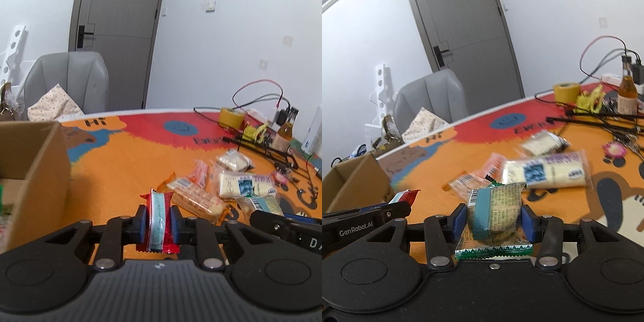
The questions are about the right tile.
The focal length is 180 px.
How far away does the large pale bread pack at <549, 171> sit from the point where this was shot, in cm? The large pale bread pack at <549, 171> sits about 23.9 cm away.
Camera distance of the yellow tape roll at <566, 90>, in cm? Looks like 43.1 cm.
Determine the distance from the large pale bread pack at <549, 171> to the yellow tape roll at <566, 90>. Report lengths in cm. About 30.9 cm, straight-line.
Camera distance of the brown bottle at <627, 94>, in cm? Depth: 29.9 cm.
what depth is the spot at pixel <377, 251> at
Report lengths in cm. The camera is 5.6 cm from the spot at pixel <377, 251>.
distance from camera to the spot at pixel <588, 57>, in cm? 74.2 cm from the camera.
Please tell me the depth of the spot at pixel <606, 211> as seen from the camera. Report lengths in cm. About 18.6 cm.
